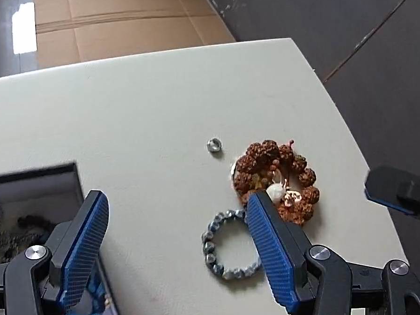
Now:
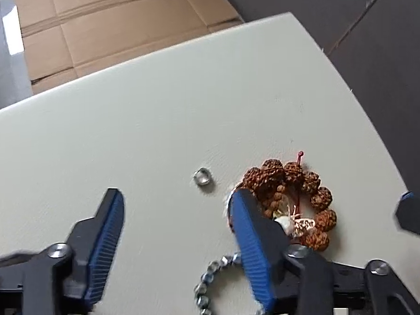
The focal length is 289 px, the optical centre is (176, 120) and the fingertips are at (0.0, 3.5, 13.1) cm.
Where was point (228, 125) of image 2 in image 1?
[235, 111]
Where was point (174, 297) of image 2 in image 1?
[183, 241]
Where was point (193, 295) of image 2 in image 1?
[201, 240]
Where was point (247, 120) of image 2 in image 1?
[250, 110]
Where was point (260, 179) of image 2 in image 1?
[260, 151]
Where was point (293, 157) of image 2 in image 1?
[286, 142]
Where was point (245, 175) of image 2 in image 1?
[248, 147]
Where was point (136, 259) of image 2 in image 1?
[148, 208]
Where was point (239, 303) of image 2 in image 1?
[238, 255]
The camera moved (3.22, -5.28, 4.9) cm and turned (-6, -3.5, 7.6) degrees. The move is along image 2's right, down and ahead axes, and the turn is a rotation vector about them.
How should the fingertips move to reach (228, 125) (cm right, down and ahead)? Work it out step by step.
Same point in image 1: (235, 111)
Lens distortion: small
With the camera's turn undone = (235, 111) rotated by (6, 3.5, -7.6) degrees = (251, 71)
Parallax in y = 71 − 125 = -54 px
Pixels from centre = 71 − 120 = -49 px
Depth = (focal length × move down − pixels from centre × move ahead) / parallax = (289 × (-5.28) − (-49) × 4.9) / (-54) = (-1525.92 − (-240.1)) / (-54) = -1285.82 / (-54) = 23.8 cm
Right of the camera = (x − centre x) × depth / focal length = (228 − 176) × 23.8 / 289 = 4.3 cm
Down from the camera = (y − centre y) × depth / focal length = (125 − 120) × 23.8 / 289 = 0.4 cm
From the fingertips = (right, down, depth) − fingertips = (4.3, 0.4, 23.8) − (0.0, 3.5, 13.1) = (4.3, -3.1, 10.7) cm
Between the fingers? no
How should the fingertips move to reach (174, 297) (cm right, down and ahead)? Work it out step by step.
Same point in image 1: (183, 241)
Lens distortion: too large to triangulate
Depth by eye ≈ 17.3 cm
Right of the camera ≈ -0.1 cm
Down from the camera ≈ 12.2 cm
From the fingertips = (right, down, depth) − fingertips = (-0.1, 12.2, 17.3) − (0.0, 3.5, 13.1) = (-0.1, 8.7, 4.2) cm
Between the fingers? no
